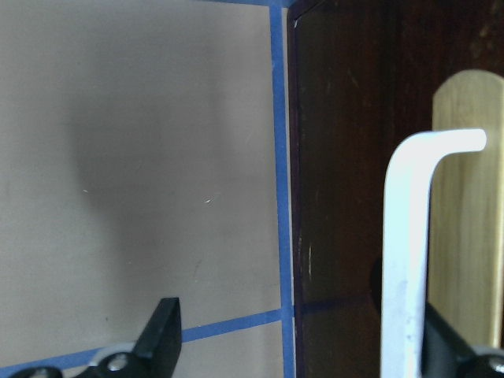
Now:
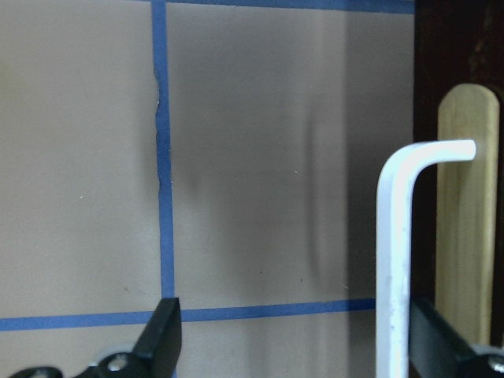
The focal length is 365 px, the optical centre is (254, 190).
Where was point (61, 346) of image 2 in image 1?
out of view
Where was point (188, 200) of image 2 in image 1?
out of view
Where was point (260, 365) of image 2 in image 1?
out of view
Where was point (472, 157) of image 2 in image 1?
moved
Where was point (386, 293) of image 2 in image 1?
moved
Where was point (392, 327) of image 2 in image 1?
moved
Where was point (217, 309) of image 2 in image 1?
out of view
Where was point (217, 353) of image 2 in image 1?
out of view
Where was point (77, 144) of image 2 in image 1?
out of view
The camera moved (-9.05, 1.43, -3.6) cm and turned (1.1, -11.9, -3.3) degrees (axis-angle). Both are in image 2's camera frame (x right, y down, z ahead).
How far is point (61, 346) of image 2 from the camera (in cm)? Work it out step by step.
Same point in image 1: out of view, so can't triangulate
Depth by eye ≈ 27.3 cm
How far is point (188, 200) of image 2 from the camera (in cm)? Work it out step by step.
Same point in image 1: out of view, so can't triangulate
Depth by eye ≈ 27.7 cm
